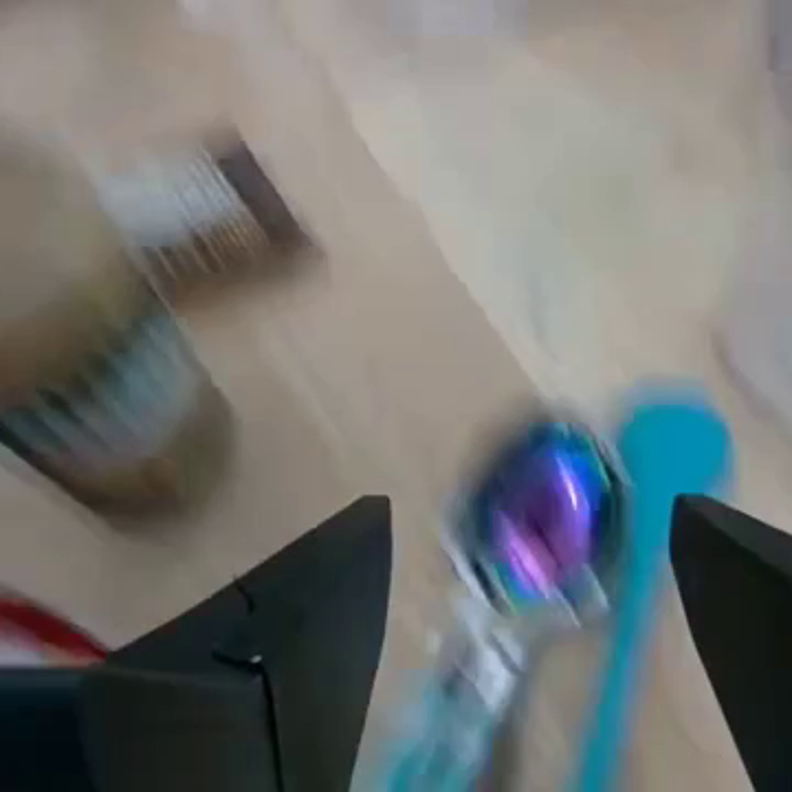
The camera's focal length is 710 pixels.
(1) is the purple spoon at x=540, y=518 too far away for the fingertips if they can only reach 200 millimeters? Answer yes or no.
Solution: No.
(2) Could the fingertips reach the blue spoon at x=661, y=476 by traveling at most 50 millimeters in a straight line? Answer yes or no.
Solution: No.
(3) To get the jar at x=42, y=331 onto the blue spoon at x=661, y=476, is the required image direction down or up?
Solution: down
